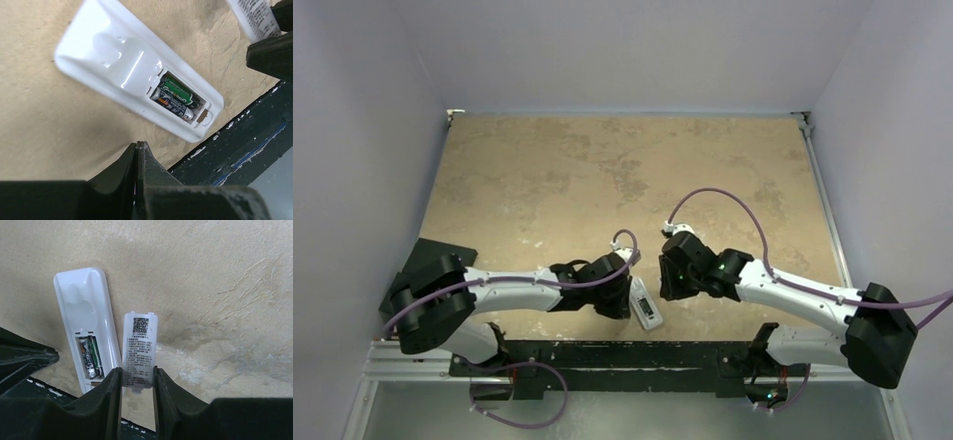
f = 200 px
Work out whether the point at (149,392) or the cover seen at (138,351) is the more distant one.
point at (149,392)
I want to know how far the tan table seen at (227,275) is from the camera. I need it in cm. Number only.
16.2
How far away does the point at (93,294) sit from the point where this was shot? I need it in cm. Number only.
17.1
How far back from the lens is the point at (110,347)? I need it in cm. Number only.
18.6
